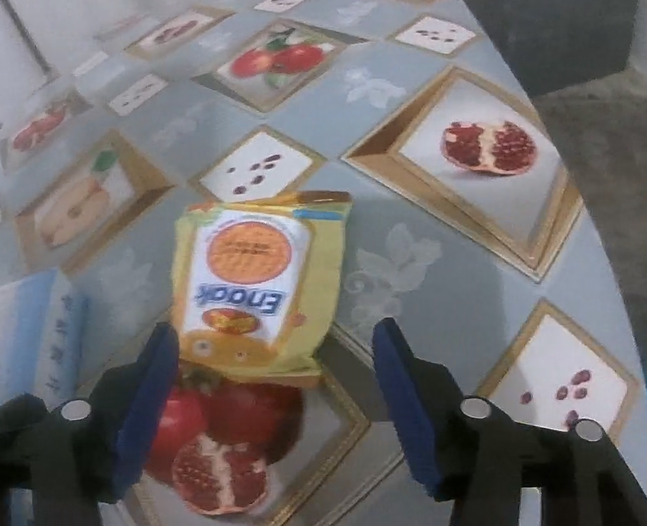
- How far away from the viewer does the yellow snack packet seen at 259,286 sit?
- 17.1 cm
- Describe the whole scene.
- A yellow snack packet lies between the two blue-padded fingers of a black gripper, on a table with a light blue covering printed with framed pictures of fruit and seeds. Part of a blue-and-white box shows at the left edge. Beyond the table's curved edge on the right is a grey floor.
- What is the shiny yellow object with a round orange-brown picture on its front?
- A snack packet
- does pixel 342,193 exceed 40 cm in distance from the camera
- nope
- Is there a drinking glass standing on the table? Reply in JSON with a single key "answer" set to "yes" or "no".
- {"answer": "no"}
